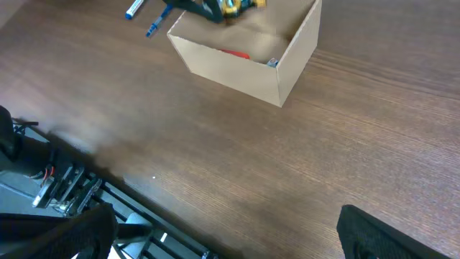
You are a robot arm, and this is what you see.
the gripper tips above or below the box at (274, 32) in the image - below
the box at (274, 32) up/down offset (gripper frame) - 5.5 cm up
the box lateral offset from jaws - 8.2 cm right
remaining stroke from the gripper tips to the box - 39.3 cm
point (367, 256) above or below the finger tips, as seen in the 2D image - below
